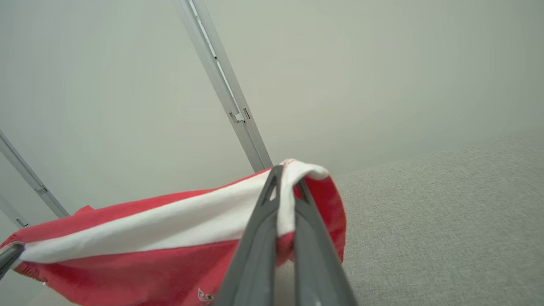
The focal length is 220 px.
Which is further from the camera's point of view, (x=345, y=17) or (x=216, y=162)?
(x=216, y=162)

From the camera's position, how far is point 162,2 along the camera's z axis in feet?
1.960

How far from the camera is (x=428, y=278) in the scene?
0.197 meters

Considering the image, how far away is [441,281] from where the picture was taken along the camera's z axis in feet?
0.625

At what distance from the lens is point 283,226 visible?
0.244 ft

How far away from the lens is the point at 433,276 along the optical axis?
7.75 inches

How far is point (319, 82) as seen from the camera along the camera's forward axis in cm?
61.7

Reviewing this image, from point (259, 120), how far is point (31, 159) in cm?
104.8

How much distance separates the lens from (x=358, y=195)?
0.339 meters

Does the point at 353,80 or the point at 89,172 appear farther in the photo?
the point at 89,172

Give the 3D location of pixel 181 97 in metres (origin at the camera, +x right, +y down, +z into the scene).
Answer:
(-0.285, -0.174, 0.708)

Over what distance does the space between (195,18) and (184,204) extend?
640mm

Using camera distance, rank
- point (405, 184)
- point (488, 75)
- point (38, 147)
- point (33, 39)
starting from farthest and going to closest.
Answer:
point (38, 147)
point (33, 39)
point (488, 75)
point (405, 184)

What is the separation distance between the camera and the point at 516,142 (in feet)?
1.035

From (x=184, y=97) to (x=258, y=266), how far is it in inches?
28.74

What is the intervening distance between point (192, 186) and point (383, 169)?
687mm

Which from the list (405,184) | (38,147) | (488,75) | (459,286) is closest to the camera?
(459,286)

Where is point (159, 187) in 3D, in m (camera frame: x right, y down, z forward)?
(-0.438, 0.137, 0.883)

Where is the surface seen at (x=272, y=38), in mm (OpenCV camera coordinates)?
(3, -304, 592)

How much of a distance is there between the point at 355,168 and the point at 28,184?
4.588 feet

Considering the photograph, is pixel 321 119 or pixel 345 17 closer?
pixel 345 17

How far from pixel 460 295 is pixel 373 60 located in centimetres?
54.5

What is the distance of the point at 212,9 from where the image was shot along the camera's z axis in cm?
58.6
